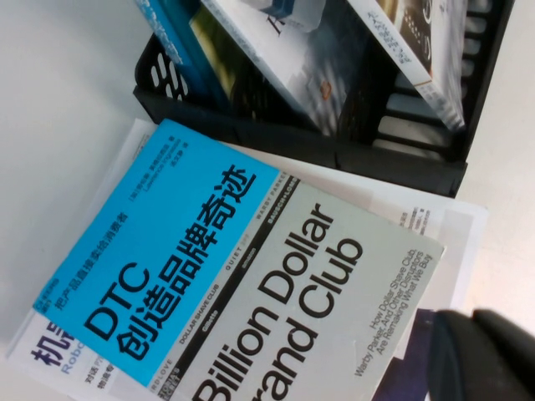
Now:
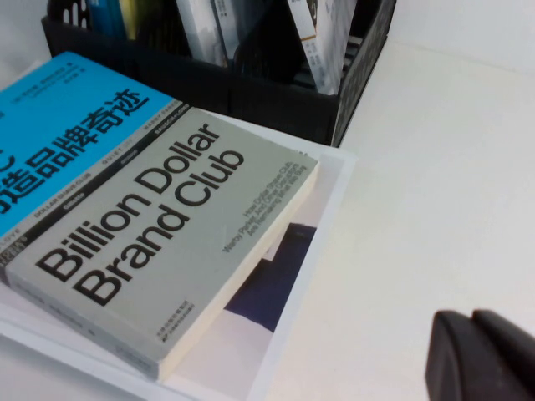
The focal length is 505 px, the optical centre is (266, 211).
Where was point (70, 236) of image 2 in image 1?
[214, 363]
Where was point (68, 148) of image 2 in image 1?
[192, 253]
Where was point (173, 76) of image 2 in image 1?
[275, 140]
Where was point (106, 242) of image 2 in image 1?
[247, 370]
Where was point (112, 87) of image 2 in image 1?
[217, 164]
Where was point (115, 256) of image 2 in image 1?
[257, 386]
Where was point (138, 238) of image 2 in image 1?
[274, 363]
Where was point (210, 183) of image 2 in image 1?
[331, 286]
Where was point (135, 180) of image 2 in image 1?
[259, 288]
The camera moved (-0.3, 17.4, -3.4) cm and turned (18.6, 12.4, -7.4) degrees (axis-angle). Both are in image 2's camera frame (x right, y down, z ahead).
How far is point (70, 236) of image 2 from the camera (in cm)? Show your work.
Match in image 1: (214, 363)
Lens distortion: small
With the camera's turn undone = (214, 363) rotated by (-18.6, -12.4, 7.4) degrees = (42, 567)
Shift in y = 567 - 236 = 331 px
Pixels from centre = 567 - 211 = 356 px
Depth = (focal length * move down - pixels from centre * move ahead) / shift = (505 * 17.4 - 356 * (-3.4)) / 331 = (8787 - (-1210.4)) / 331 = 9997.4 / 331 = 30.2 cm
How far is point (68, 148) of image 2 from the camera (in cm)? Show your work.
Match in image 1: (192, 253)
Lens distortion: small
With the camera's turn undone = (192, 253) rotated by (-18.6, -12.4, 7.4) degrees = (45, 418)
Shift in y = 418 - 148 = 270 px
Pixels from centre = 418 - 211 = 207 px
Depth = (focal length * move down - pixels from centre * move ahead) / shift = (505 * 17.4 - 207 * (-3.4)) / 270 = (8787 - (-703.8)) / 270 = 9490.8 / 270 = 35.2 cm
